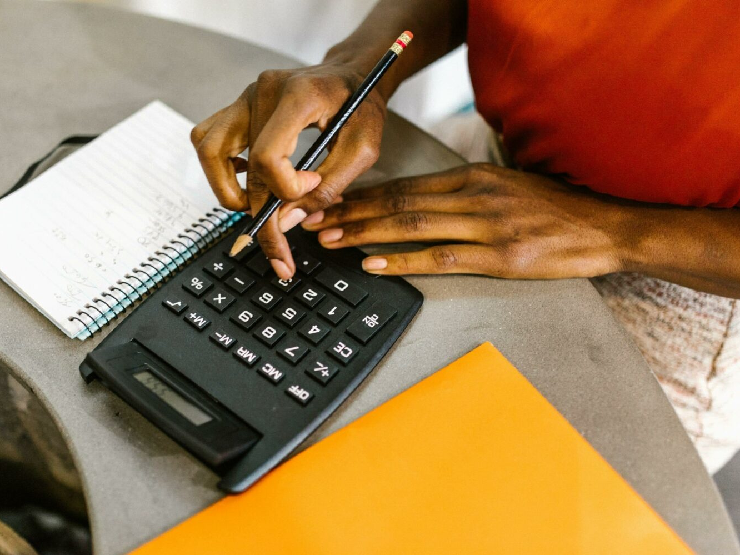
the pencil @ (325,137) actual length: 0.173m.
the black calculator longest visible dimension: 0.188m.
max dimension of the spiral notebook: 0.145m.
